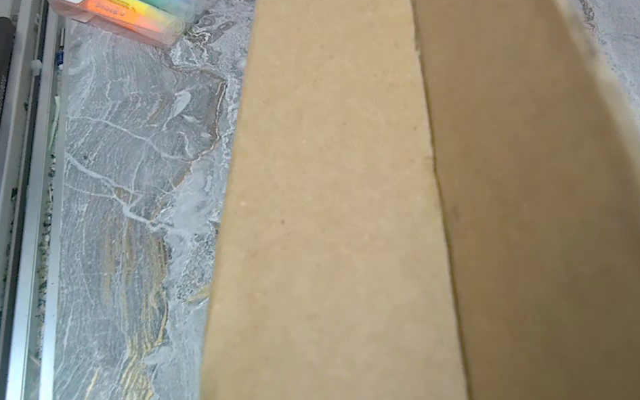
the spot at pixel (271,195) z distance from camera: 9.8 cm
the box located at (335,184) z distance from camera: 9.5 cm
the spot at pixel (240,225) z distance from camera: 9.7 cm
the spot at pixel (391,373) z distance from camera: 7.3 cm
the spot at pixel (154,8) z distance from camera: 41.9 cm
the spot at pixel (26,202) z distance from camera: 34.6 cm
